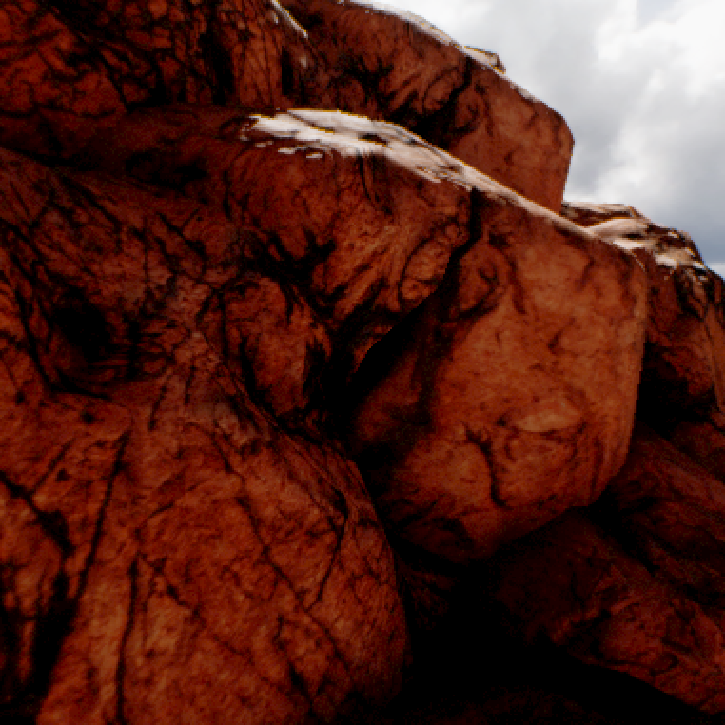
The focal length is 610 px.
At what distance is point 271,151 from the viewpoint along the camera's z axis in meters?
14.7

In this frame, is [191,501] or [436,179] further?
[436,179]

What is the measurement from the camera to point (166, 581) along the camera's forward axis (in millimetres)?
10234

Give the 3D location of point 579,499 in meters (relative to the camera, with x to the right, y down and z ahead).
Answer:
(6.97, 4.40, 19.33)

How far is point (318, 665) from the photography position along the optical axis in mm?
12066

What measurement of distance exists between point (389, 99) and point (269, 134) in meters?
13.6

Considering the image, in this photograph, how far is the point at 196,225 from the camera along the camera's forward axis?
1362cm

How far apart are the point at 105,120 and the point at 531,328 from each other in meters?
12.8

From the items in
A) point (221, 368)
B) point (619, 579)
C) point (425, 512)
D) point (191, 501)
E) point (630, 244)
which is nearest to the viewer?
point (191, 501)

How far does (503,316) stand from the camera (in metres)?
18.0

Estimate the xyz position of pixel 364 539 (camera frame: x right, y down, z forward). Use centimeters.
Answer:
(5, 383, 1311)

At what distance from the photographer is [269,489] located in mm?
11678

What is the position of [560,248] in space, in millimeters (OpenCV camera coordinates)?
(6273, -3612, 19221)

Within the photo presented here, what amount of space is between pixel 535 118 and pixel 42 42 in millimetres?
25157

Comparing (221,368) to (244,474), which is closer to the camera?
(244,474)

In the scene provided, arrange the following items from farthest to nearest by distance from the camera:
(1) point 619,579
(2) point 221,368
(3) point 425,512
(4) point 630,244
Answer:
(4) point 630,244, (3) point 425,512, (1) point 619,579, (2) point 221,368

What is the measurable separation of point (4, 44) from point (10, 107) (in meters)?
1.28

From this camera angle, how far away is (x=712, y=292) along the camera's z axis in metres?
29.2

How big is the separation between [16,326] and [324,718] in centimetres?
931

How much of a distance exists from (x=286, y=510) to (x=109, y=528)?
334 centimetres

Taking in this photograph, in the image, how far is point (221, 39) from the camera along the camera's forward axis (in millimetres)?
17894

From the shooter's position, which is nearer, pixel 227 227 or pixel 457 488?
pixel 227 227

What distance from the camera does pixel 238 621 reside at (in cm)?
1109
